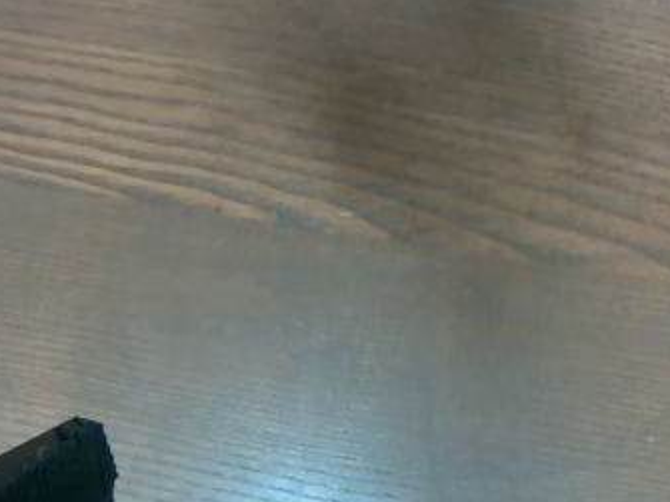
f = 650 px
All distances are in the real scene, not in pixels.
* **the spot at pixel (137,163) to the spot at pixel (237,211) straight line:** 6 cm
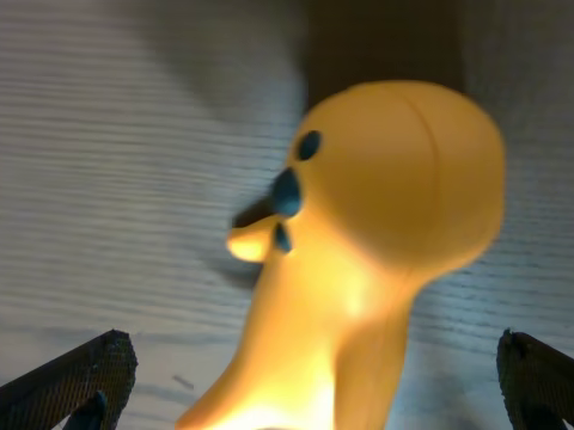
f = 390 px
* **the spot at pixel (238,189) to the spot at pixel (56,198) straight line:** 9 cm
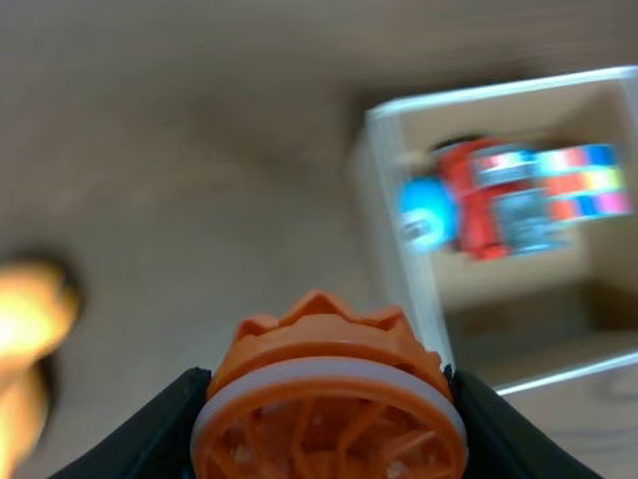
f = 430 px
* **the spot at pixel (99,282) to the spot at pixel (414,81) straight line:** 32 cm
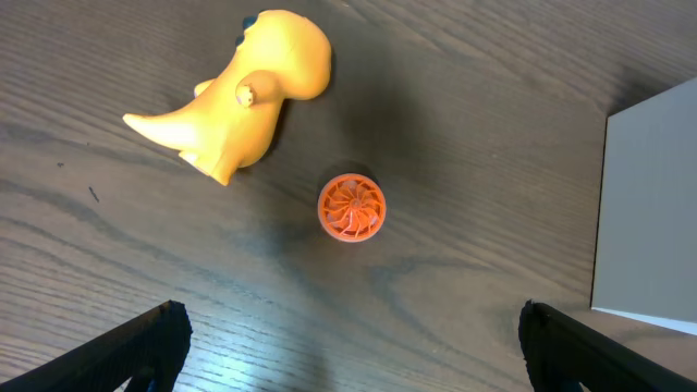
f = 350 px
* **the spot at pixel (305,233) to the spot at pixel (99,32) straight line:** 23 cm
